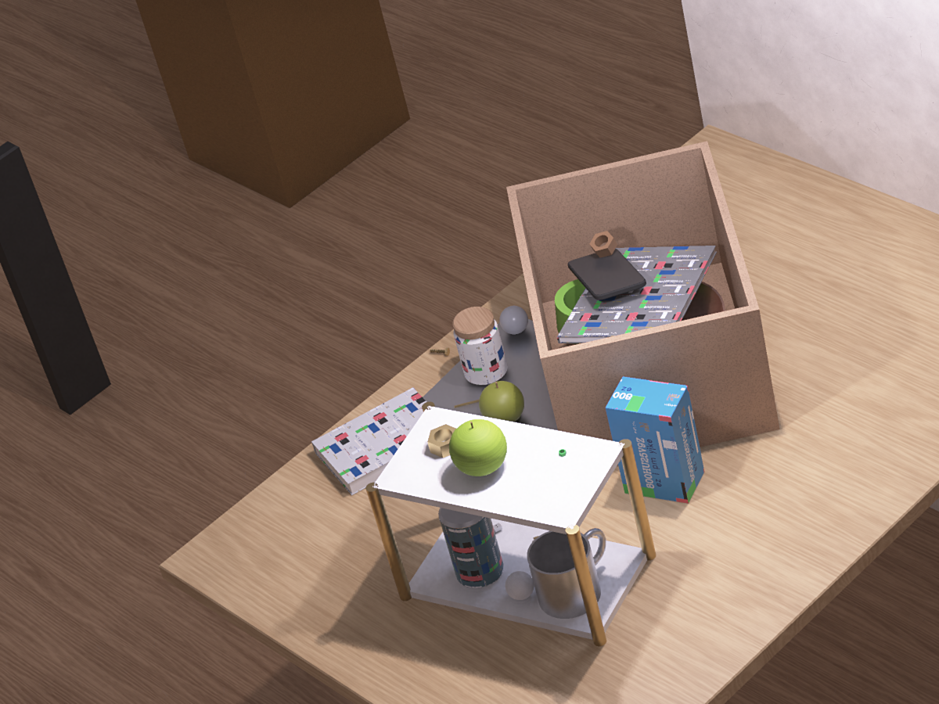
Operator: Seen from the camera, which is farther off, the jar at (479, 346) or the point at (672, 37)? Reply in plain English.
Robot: My answer is the point at (672, 37).
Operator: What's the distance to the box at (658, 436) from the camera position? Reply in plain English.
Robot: Depth: 11.4 feet.
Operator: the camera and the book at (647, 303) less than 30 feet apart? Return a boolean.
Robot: True
